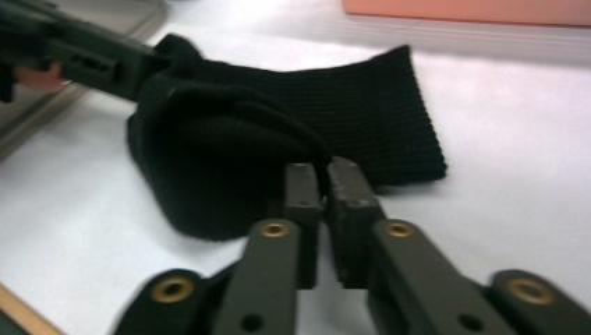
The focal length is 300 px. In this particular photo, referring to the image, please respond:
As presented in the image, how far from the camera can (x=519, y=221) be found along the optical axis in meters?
0.098

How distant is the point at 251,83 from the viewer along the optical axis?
0.148 metres

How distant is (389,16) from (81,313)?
20.6cm

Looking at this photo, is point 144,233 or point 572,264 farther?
point 144,233

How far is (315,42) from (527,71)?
0.107 meters

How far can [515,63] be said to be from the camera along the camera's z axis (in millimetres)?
140

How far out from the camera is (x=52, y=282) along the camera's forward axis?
11.5cm

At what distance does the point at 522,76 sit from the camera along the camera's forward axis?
0.441 ft

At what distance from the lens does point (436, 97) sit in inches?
5.36

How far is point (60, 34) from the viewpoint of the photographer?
11.8 cm

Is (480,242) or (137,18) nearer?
(480,242)

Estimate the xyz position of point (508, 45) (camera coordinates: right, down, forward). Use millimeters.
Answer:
(105, -60, 148)

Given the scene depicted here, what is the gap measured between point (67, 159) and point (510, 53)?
22.8 centimetres

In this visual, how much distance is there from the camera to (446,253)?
0.315 feet

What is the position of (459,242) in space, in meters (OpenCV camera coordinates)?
(0.053, 0.024, 0.097)

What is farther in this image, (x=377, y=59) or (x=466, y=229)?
(x=377, y=59)

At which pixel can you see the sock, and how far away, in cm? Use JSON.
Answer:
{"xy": [278, 133], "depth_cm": 9.4}

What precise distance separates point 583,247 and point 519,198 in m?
0.020
